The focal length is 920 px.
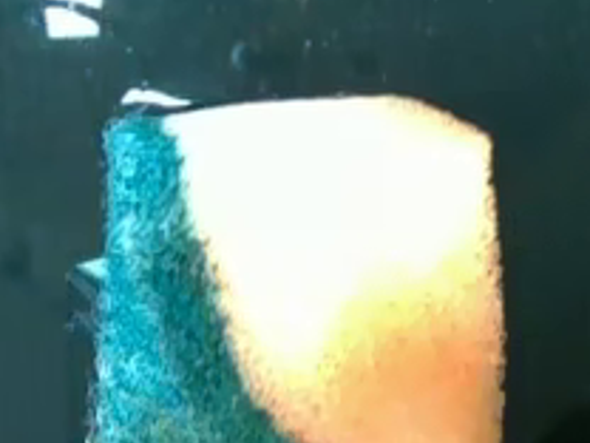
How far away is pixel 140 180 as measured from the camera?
84 mm

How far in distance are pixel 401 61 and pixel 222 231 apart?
2.16 inches

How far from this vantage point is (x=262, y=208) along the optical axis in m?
0.081

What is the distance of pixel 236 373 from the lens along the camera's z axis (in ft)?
0.266

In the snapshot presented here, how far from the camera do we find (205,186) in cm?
8.2

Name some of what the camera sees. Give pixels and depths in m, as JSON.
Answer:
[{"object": "sponge", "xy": [341, 330], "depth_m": 0.081}]

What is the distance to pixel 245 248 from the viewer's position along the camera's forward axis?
8.1 centimetres

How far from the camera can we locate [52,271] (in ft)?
0.424

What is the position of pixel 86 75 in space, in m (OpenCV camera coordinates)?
(-0.028, -0.020, 0.127)

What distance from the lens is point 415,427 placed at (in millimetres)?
83

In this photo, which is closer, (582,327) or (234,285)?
(234,285)

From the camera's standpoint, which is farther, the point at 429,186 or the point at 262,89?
the point at 262,89

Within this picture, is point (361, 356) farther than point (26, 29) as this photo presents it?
No

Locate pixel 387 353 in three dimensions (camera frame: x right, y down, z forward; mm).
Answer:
(8, 12, 82)

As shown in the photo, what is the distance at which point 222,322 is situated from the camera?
0.266 ft

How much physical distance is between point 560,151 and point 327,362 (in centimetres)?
6.2

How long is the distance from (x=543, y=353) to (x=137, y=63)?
7.0 centimetres
